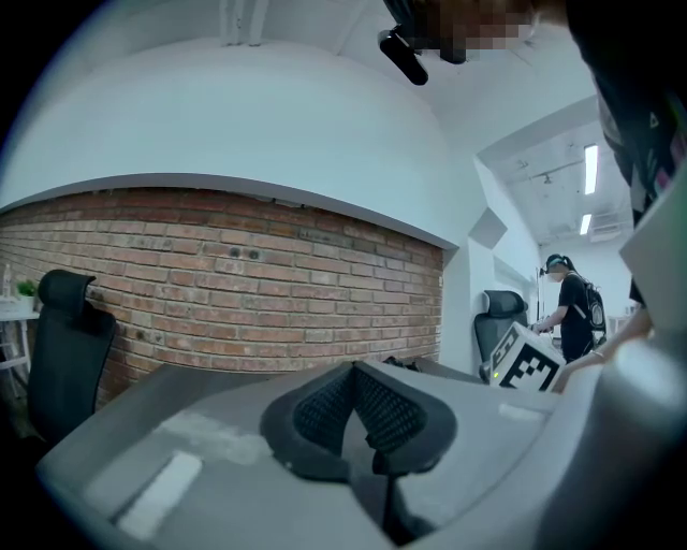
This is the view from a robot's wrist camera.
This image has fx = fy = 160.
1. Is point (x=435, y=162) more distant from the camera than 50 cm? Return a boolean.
True
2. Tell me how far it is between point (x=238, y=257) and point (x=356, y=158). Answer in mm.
It's about 617 mm.
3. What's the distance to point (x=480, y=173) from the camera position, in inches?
I'd estimate 27.8 in.
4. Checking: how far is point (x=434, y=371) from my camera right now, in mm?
Close to 598 mm.
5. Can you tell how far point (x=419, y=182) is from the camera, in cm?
Depth: 73.8 cm.
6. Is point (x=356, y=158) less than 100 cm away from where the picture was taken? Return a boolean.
True
